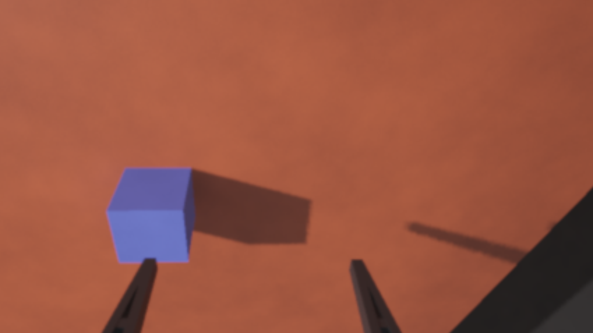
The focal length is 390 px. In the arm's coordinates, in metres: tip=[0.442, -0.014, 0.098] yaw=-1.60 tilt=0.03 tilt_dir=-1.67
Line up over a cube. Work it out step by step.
Cube: pixel (152, 215)
Where the gripper would land: (251, 164)
Offset right in the picture ~ -0.044 m
Offset up in the picture ~ -0.005 m
Picture right, in the arm's axes = (cos(yaw), sin(yaw)) = (cos(-1.60), sin(-1.60)) = (-0.029, -1.000)
Picture up, in the arm's axes = (-sin(yaw), cos(yaw)) = (1.000, -0.029)
Move = offset right * picture right + offset up * picture up = -0.044 * (-0.029, -1.000) + (-0.005) * (1.000, -0.029) = (-0.004, 0.044) m
New position = tip + move = (0.442, -0.014) + (-0.004, 0.044) = (0.438, 0.030) m
Distance to move = sqrt((-0.004)**2 + 0.044**2) = 0.044 m
Lined up before moving (within 0.02 m)? 0.044 >= 0.02, so no
